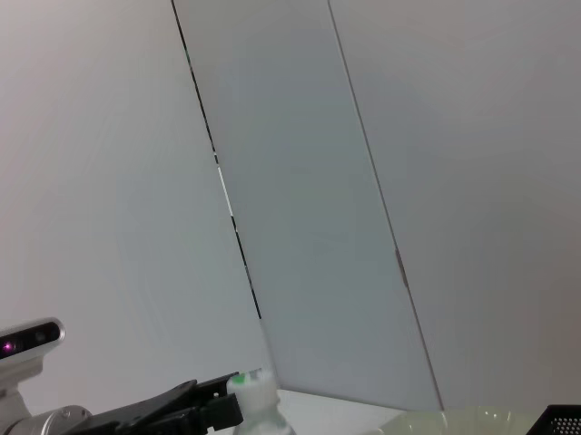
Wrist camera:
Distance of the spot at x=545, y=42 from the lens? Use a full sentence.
In this image, the depth of the spot at x=545, y=42 is roughly 464 mm.
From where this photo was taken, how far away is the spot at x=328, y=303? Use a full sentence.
The depth of the spot at x=328, y=303 is 823 mm.
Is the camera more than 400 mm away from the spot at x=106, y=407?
Yes.
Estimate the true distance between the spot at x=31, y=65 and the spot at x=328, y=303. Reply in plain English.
Straight-line distance, the spot at x=31, y=65 to the spot at x=328, y=303: 596 mm.
